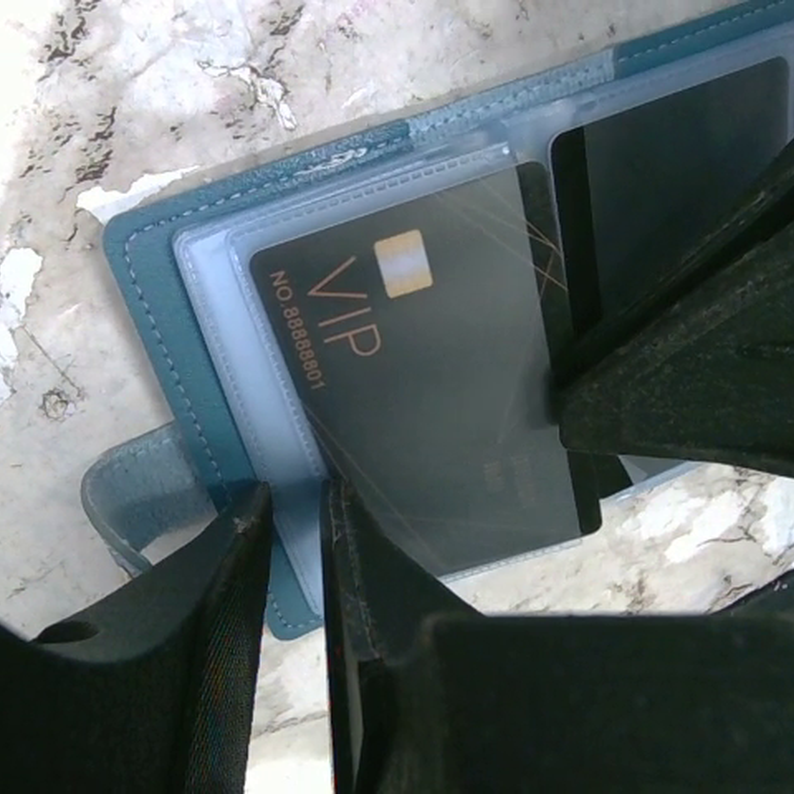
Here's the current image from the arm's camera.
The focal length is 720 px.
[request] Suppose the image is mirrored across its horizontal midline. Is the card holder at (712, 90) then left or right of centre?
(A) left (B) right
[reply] B
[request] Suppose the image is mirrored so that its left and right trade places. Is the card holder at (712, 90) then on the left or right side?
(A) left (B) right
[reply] A
